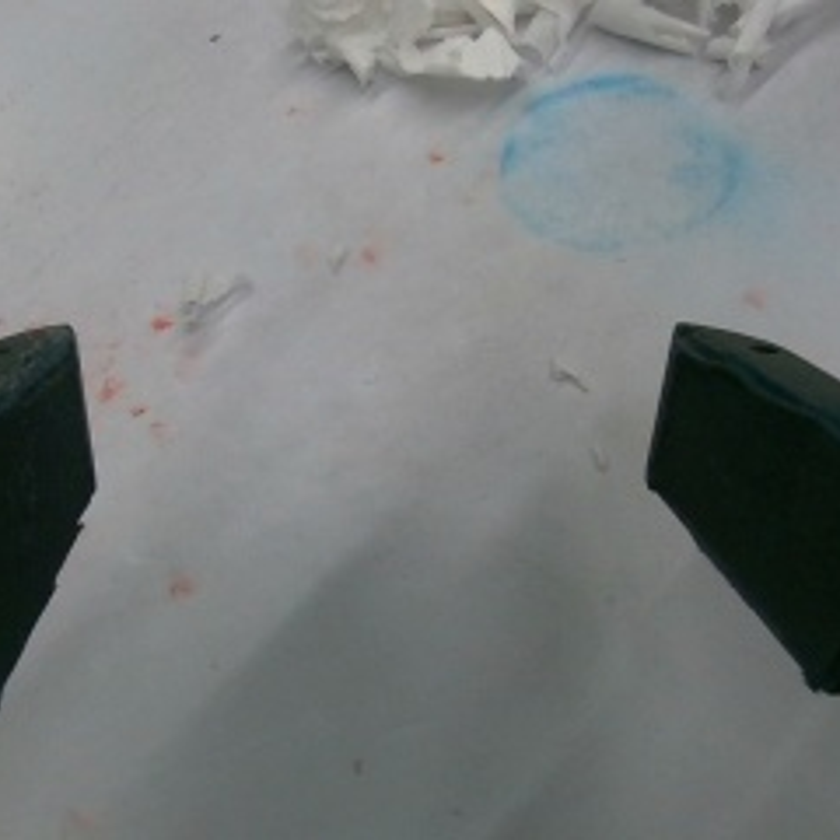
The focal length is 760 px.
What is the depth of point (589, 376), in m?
0.130
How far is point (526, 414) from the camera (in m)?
0.129
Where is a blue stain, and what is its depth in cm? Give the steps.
Pixel: (624, 166)
Opposite edges: (502, 162), (743, 162)
Span in pixels = 743 - 502 = 241 px
Actual span ~ 4.6 cm
Distance = focal length * actual span / span in pixels = 760 * 4.6 / 241 = 14.5 cm
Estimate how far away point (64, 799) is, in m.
0.116
